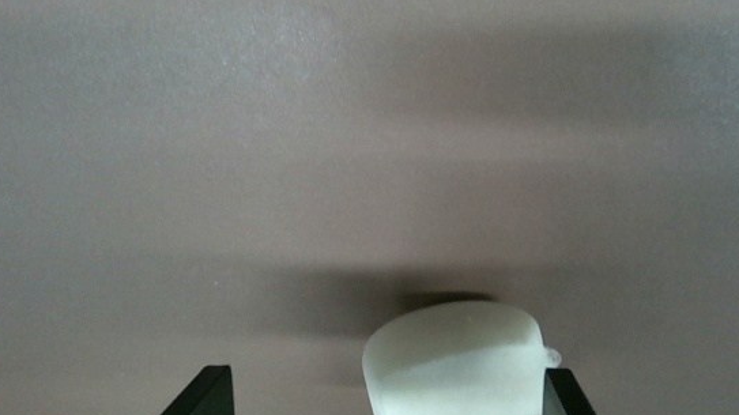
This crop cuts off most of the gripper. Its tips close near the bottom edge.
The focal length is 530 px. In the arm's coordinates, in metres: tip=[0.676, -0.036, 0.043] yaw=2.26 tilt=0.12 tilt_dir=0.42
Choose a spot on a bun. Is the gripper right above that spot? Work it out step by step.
Bun: at (455, 373)
Where the gripper would land: (388, 392)
Gap right in the image ≈ 0.021 m
Gap up in the image ≈ 0.006 m
Image right, in the arm's axes = (cos(yaw), sin(yaw)) = (cos(2.26), sin(2.26)) = (-0.636, 0.772)
Image up, in the arm's axes = (-sin(yaw), cos(yaw)) = (-0.772, -0.636)
Move = gap right × image right + gap up × image up = 0.021 × (-0.636, 0.772) + 0.006 × (-0.772, -0.636) = (-0.018, 0.012) m
New position = tip + move = (0.676, -0.036) + (-0.018, 0.012) = (0.658, -0.024) m
Length of the move = √((-0.018)² + 0.012²) = 0.022 m
Lined up (within 0.02 m)? 0.022 ≥ 0.02, so no
